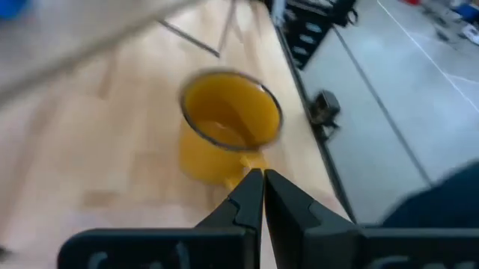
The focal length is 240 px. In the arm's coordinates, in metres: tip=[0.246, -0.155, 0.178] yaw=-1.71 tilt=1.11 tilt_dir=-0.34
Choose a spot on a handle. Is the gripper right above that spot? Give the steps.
Handle: at (251, 160)
Spot straight below the gripper: below the image
Error right in the image: about 0.043 m
Error up in the image: about 0.094 m
Image right, in the arm's axes = (cos(yaw), sin(yaw)) = (cos(-1.71), sin(-1.71)) = (-0.139, -0.990)
Image up, in the arm's axes = (-sin(yaw), cos(yaw)) = (0.990, -0.139)
Move = error right * image right + error up * image up = 0.043 * (-0.139, -0.990) + 0.094 * (0.990, -0.139) = (0.087, -0.056) m
Target = tip + move = (0.246, -0.155) + (0.087, -0.056) = (0.333, -0.211) m
Distance to move = sqrt(0.087^2 + (-0.056)^2) = 0.103 m
Lined up (within 0.02 m)? 0.103 >= 0.02, so no
